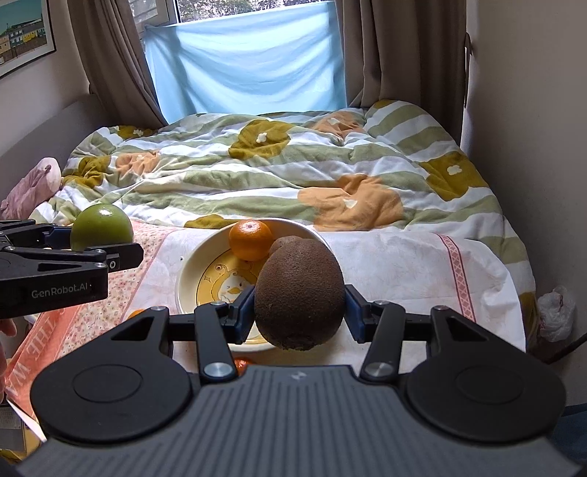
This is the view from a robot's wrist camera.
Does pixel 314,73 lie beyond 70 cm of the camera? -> yep
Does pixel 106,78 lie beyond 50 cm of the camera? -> yep
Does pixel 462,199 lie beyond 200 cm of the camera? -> nope
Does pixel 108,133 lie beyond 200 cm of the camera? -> nope
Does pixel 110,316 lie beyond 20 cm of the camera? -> yep
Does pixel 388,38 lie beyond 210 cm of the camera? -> nope
